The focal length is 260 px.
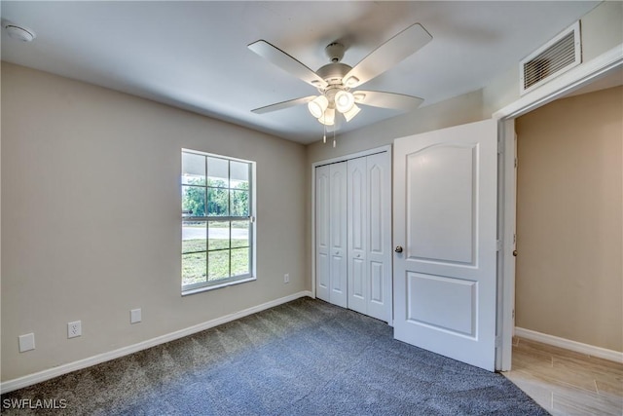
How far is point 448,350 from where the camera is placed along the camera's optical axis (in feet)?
7.37

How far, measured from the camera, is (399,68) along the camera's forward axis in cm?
197

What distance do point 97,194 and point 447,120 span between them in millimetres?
3262

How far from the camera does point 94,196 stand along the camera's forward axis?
218cm

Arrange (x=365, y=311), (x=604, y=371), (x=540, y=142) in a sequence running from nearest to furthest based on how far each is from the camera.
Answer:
(x=604, y=371) → (x=540, y=142) → (x=365, y=311)

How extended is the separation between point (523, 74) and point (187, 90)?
2.67 meters

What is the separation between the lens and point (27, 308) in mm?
1896

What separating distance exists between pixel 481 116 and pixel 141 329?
3.68 meters

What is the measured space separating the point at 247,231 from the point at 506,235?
274cm

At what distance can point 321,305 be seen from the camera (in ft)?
11.7

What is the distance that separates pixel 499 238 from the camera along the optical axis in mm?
2047

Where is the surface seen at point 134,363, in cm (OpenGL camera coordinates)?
(-150, -132, -218)

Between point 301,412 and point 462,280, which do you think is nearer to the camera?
point 301,412

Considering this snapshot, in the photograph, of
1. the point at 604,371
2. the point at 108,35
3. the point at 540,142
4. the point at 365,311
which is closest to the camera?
the point at 108,35

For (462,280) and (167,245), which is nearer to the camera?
(462,280)

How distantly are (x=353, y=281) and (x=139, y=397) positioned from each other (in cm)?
240

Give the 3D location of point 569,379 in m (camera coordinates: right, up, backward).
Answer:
(1.96, -1.30, -1.95)

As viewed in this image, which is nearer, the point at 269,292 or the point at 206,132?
the point at 206,132

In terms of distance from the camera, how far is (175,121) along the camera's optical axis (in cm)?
265

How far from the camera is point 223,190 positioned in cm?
314

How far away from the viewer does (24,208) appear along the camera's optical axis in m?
1.88

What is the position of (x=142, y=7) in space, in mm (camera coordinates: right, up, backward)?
(-897, 1065, -1362)

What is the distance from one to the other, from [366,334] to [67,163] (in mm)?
3121
